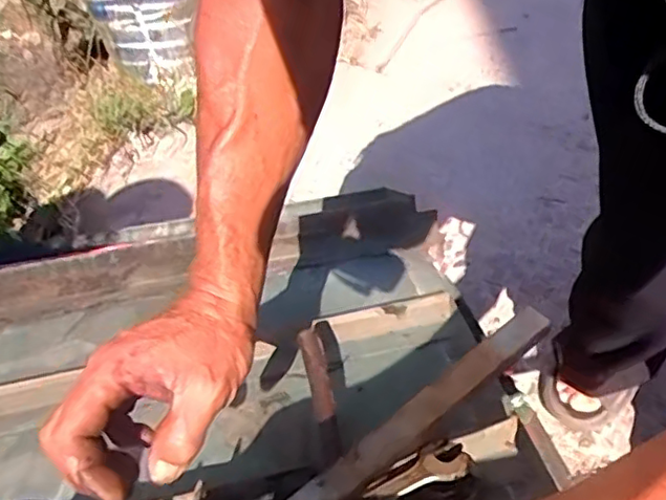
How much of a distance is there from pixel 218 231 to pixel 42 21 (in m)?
1.62

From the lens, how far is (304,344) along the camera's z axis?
54.5 cm

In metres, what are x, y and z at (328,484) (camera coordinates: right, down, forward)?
(-0.002, 0.166, 0.453)

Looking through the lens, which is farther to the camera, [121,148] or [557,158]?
[121,148]

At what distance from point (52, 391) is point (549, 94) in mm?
1431

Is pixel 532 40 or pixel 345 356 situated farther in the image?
pixel 532 40

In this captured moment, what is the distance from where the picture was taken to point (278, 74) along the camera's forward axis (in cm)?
40.0

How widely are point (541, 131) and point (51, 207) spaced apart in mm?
1173

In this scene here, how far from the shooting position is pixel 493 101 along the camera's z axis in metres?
1.67

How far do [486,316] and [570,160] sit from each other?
524mm

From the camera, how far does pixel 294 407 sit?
606 mm

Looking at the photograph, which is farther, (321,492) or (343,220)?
(343,220)

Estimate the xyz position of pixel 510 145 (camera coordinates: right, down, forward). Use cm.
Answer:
(42.2, -24.8, 152.5)

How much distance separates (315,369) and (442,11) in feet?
6.43

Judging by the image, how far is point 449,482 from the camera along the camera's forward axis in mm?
472

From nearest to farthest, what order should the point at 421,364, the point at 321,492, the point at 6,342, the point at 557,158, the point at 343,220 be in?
the point at 321,492 < the point at 421,364 < the point at 6,342 < the point at 343,220 < the point at 557,158

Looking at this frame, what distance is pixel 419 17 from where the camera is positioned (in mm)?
2193

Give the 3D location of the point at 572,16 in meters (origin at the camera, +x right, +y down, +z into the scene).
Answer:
(0.714, -0.695, 1.920)

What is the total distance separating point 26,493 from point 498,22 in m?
2.01

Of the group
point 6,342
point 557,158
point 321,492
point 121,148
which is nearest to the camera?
point 321,492

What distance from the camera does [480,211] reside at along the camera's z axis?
1354 mm

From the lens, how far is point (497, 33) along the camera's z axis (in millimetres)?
2115

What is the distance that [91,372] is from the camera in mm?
356
